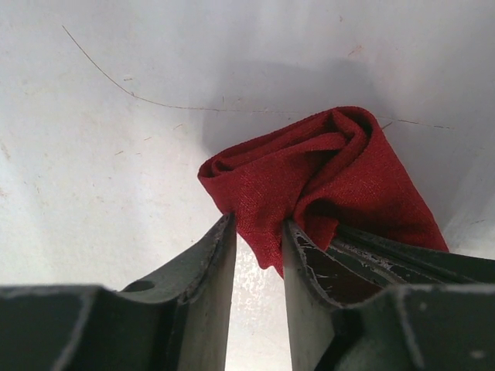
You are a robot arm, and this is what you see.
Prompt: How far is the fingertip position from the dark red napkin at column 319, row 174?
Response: 3.6 cm.

